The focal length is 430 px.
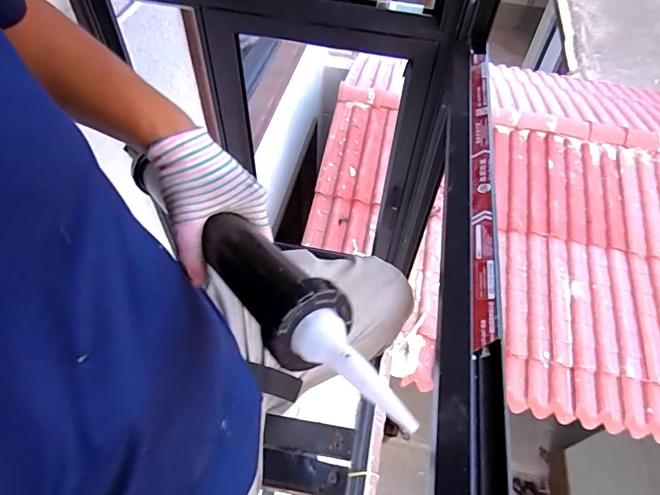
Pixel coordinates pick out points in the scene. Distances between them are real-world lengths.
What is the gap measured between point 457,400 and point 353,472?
1.966 metres

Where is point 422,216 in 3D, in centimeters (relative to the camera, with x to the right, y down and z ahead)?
(34.0, -11.1, 155.8)

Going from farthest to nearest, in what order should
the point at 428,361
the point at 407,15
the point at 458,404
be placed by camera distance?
the point at 428,361 → the point at 407,15 → the point at 458,404

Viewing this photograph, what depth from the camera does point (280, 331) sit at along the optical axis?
0.275m

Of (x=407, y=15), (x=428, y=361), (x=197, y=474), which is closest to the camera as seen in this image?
(x=197, y=474)

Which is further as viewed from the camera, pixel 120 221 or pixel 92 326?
pixel 120 221

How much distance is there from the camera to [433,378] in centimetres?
267.1

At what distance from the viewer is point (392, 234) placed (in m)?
1.657

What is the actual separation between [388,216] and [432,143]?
1.165 ft

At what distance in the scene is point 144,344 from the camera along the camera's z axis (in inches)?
11.19

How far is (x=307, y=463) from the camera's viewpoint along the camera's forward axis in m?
0.552

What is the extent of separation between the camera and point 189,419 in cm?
32.5

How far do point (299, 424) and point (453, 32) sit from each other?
3.285ft

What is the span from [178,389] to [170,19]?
187.2 centimetres

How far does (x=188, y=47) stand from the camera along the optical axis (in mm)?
1860

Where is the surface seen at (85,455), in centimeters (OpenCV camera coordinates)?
(-12.9, 11.0, 23.2)

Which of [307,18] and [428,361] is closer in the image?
[307,18]

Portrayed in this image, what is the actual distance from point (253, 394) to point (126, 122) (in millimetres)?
303

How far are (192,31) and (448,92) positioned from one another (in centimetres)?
119.8

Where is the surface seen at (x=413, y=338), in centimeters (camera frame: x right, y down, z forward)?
(56.0, 60.1, 282.5)

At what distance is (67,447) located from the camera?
0.725ft

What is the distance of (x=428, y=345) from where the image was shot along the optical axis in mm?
2783

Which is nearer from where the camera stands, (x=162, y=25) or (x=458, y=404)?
(x=458, y=404)
